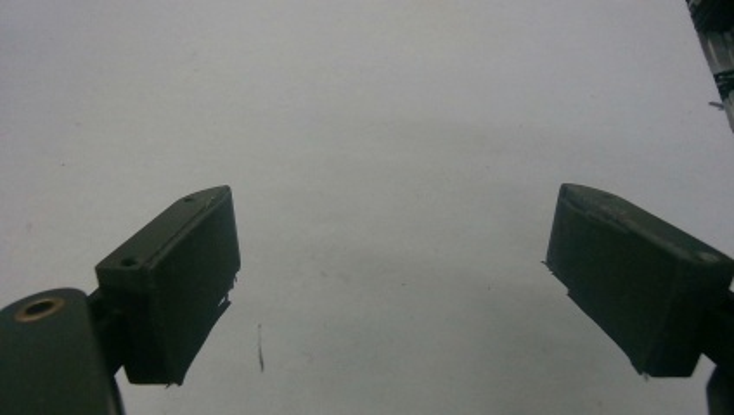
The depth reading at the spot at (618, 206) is 8.3 centimetres.
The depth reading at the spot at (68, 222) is 15.9 centimetres.
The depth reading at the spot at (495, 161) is 15.6 centimetres.
